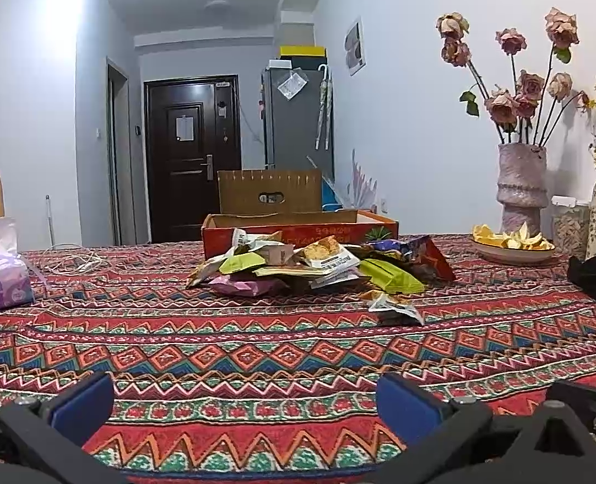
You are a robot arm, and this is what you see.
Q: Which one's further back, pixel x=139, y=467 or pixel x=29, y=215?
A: Pixel x=29, y=215.
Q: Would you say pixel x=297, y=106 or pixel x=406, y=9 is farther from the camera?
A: Pixel x=297, y=106.
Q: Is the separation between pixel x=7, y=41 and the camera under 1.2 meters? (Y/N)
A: N.
